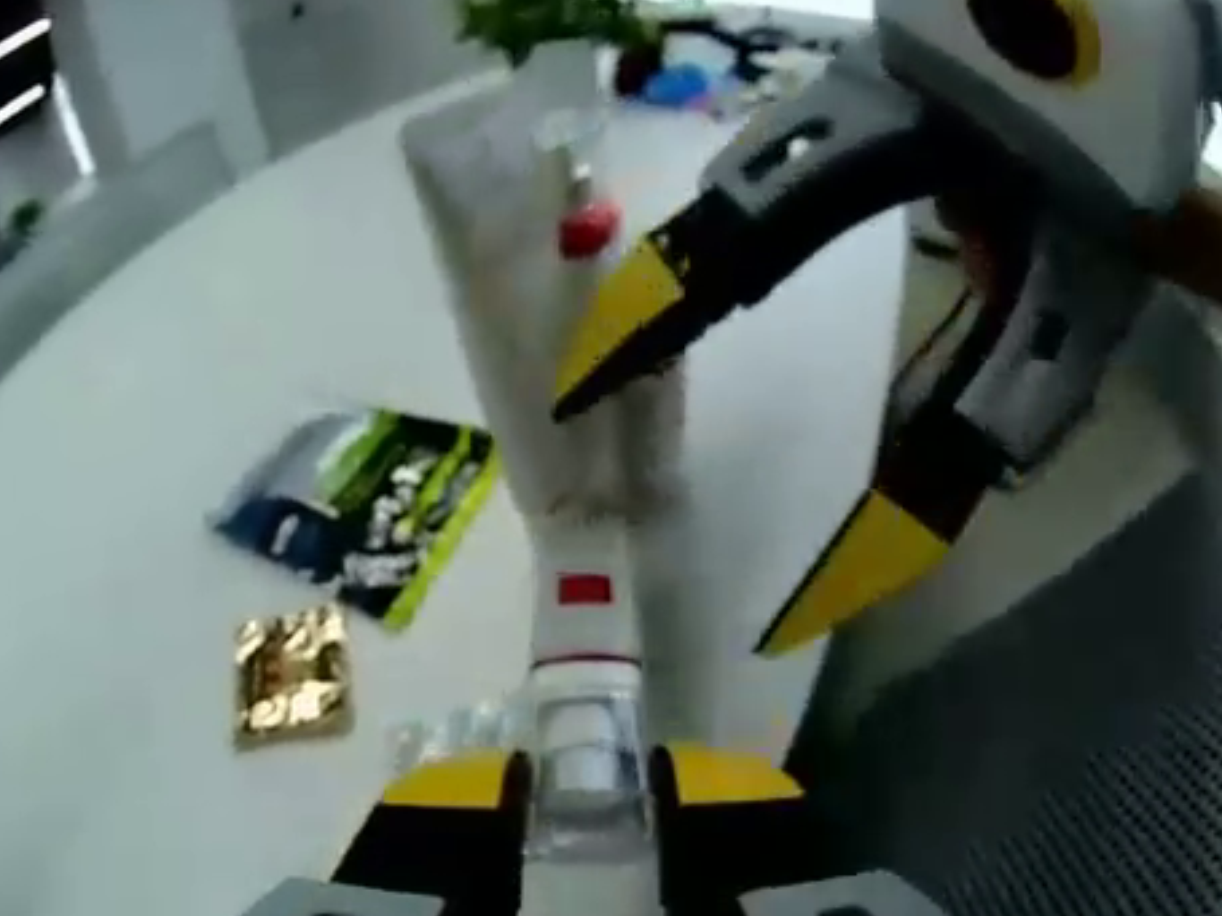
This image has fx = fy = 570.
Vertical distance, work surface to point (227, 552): 0.0 cm
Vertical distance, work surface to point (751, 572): 0.0 cm
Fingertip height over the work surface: 8.3 cm
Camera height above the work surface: 21.1 cm
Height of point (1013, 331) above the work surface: 15.5 cm
